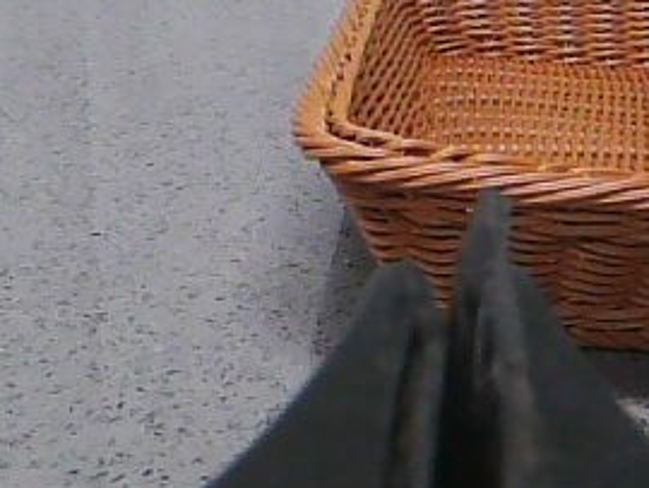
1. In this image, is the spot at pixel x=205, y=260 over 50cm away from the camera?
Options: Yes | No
No
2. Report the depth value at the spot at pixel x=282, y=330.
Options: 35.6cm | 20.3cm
35.6cm
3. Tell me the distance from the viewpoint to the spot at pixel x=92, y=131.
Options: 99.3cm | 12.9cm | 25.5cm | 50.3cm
50.3cm
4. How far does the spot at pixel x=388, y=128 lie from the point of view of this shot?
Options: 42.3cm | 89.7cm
42.3cm
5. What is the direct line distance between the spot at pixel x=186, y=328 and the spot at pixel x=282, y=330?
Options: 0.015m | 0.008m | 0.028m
0.028m
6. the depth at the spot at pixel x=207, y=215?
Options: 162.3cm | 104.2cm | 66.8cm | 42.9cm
42.9cm
